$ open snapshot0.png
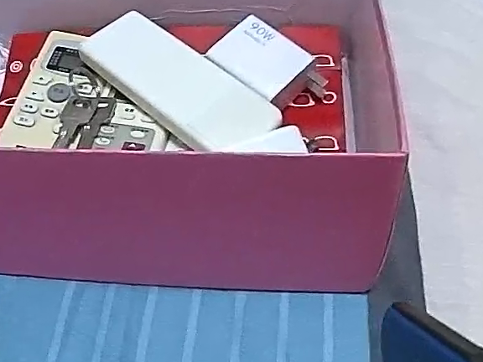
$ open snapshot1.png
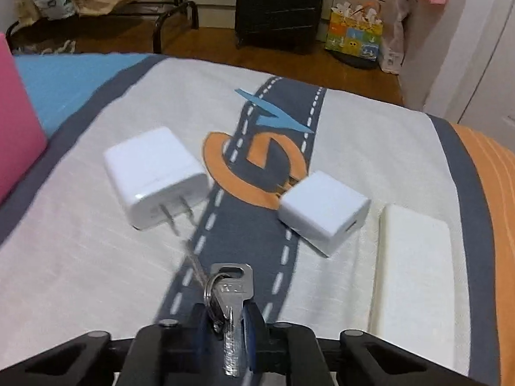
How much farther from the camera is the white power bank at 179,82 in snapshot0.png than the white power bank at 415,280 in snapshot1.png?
228 millimeters
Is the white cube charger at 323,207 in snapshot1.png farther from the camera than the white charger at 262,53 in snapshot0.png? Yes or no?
no
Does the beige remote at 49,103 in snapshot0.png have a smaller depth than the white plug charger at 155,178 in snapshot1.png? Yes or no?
no
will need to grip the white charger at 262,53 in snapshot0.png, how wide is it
roughly 63 millimeters
